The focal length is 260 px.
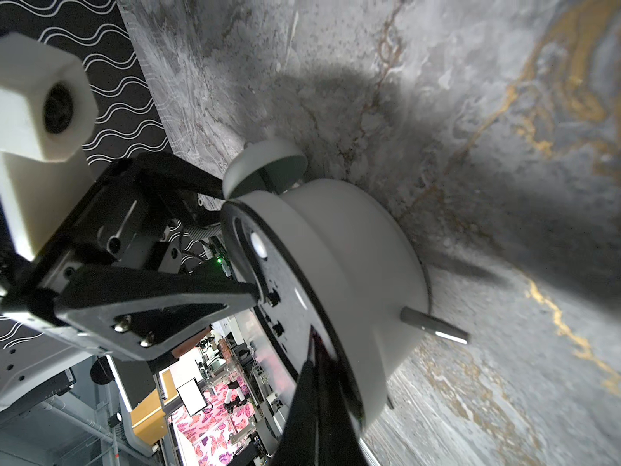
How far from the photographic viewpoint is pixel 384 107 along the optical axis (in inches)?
3.73

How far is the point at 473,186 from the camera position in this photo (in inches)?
3.14

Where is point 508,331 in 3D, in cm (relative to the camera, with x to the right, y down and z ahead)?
(7.0, 3.2, 9.0)

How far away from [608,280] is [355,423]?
0.072 m

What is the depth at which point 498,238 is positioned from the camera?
0.080 metres

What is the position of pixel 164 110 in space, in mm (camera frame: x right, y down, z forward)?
(-250, -197, 455)

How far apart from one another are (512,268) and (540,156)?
33 mm

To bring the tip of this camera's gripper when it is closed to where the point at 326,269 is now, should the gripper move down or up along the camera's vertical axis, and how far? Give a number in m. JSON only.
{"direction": "up", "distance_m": 0.037}

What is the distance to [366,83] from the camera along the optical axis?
97 mm

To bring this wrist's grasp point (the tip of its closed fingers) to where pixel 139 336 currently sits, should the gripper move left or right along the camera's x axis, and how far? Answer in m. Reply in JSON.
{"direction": "left", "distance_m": 0.091}

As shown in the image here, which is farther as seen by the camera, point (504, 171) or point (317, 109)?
point (317, 109)

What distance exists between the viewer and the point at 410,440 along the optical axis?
0.190 meters

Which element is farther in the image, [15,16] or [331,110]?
[15,16]

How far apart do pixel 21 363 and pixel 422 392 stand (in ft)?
1.542

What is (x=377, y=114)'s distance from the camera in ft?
0.322

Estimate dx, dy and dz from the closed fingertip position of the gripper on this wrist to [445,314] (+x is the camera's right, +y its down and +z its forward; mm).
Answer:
(54, -16, 16)

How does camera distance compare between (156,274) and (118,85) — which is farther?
(118,85)

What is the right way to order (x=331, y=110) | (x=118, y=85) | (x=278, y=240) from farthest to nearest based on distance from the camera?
(x=118, y=85)
(x=331, y=110)
(x=278, y=240)

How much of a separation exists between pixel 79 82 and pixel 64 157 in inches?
1.07

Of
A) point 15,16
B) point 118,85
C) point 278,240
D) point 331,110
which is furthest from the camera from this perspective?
point 118,85

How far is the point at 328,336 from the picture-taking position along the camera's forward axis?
0.274 feet

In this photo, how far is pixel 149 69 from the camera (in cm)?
42.2

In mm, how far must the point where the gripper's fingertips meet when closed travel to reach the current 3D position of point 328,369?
12

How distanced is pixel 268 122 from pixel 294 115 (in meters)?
0.033

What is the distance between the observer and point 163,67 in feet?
1.108

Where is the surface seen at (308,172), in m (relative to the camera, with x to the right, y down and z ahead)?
(-0.001, -0.034, 0.154)
